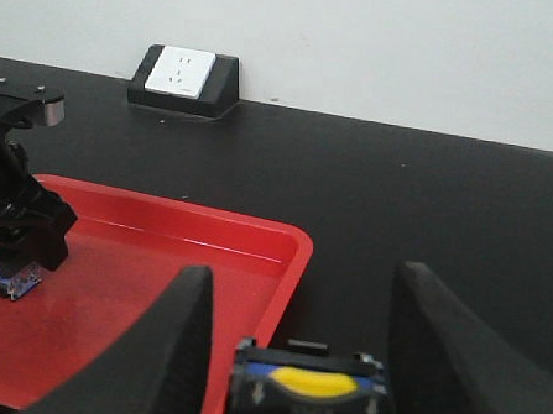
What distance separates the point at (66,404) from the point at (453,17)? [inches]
Roughly 32.1 in.
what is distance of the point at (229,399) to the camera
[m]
Around 0.103 m.
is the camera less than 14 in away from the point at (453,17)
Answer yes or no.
no
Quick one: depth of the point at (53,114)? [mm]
I'd say 496 mm.
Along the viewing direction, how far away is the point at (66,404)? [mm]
Close to 74 mm.
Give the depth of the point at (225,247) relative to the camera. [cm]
Maybe 61.1 cm.
